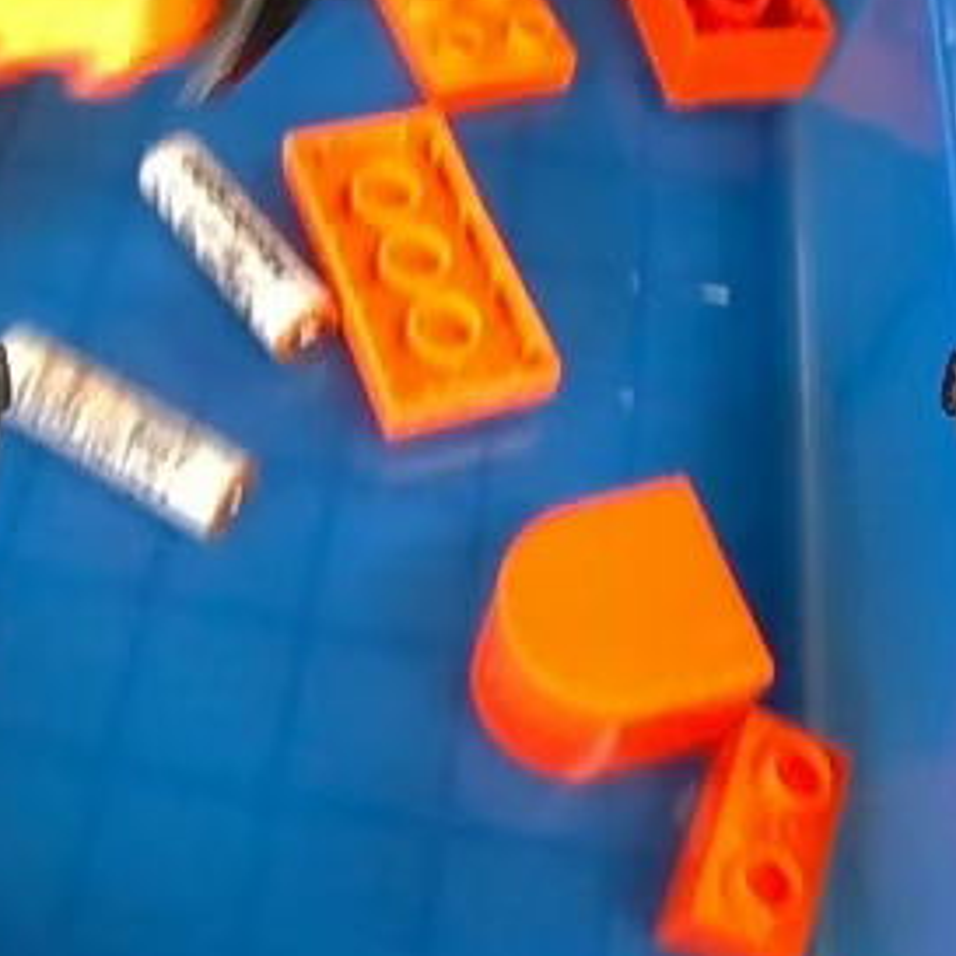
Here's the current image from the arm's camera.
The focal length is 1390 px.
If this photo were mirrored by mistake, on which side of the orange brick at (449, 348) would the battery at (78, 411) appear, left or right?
right

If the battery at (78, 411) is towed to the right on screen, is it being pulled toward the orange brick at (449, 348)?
yes

